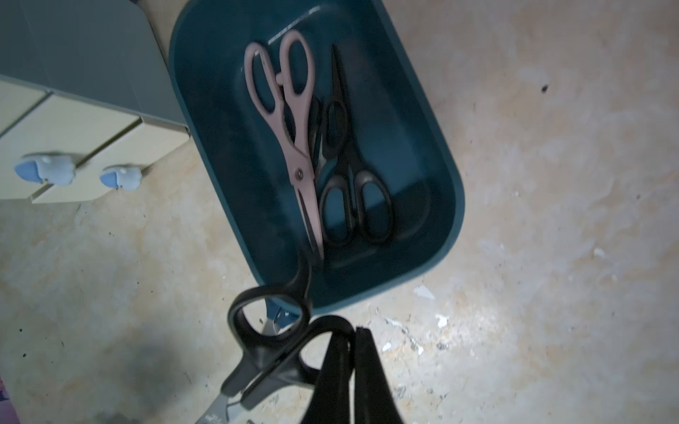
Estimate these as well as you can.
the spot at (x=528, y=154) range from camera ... 7.6 inches
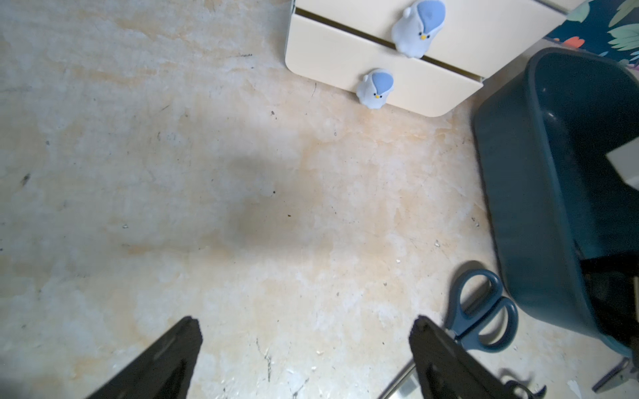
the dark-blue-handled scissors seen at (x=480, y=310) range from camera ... 7.8 inches
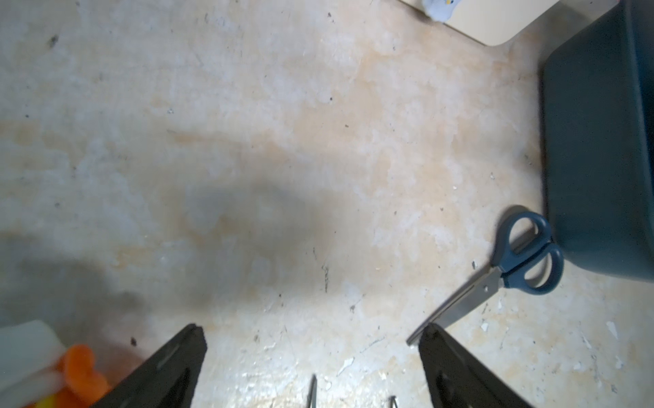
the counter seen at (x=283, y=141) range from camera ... 6.3 inches
